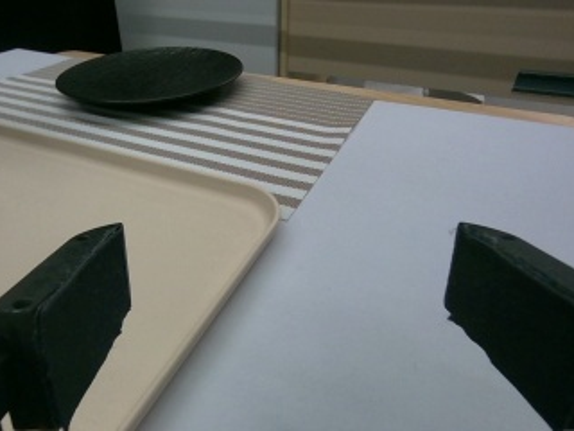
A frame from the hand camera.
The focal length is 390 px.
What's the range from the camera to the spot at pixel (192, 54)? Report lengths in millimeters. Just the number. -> 497
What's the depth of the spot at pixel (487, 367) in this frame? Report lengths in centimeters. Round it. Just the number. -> 17
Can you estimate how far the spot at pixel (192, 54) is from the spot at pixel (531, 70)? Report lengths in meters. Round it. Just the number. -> 1.18
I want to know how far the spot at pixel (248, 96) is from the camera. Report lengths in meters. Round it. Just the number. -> 0.43
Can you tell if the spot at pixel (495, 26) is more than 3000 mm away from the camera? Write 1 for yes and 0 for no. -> 0
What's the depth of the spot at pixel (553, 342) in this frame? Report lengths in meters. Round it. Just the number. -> 0.07
